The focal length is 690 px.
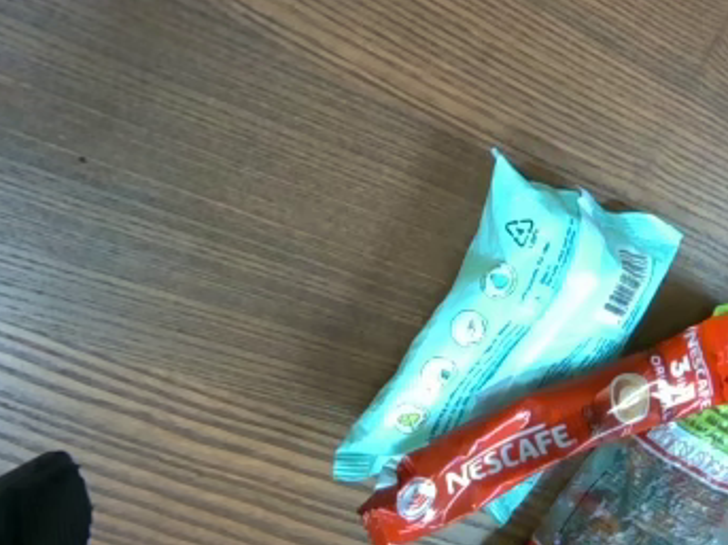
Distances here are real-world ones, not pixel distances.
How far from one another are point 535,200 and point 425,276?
53mm

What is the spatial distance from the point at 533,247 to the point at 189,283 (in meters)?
0.116

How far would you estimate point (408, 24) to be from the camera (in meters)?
0.221

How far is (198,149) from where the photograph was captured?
0.226m

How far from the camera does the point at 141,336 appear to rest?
0.801 feet

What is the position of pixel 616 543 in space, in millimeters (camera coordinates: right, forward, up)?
(105, 281, -113)

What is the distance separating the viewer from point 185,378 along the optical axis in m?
0.252

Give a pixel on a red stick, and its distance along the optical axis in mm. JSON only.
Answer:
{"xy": [559, 433], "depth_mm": 235}

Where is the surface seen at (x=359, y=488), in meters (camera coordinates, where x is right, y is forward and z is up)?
(-0.001, 0.278, -0.086)

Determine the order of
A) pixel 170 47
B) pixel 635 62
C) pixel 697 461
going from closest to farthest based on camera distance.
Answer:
pixel 170 47
pixel 635 62
pixel 697 461

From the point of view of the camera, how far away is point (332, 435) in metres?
0.268

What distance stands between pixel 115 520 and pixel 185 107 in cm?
15.5

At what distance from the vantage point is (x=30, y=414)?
0.815 feet

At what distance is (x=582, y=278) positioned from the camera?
224 millimetres

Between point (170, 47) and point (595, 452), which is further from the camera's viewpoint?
point (595, 452)

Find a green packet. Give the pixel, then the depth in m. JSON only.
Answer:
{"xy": [709, 497], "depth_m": 0.274}

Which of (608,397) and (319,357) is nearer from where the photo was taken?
(608,397)

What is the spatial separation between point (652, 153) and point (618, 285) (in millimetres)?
56

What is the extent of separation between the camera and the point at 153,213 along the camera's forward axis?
0.231 m

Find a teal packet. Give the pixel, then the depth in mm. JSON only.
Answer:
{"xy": [518, 321], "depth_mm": 226}
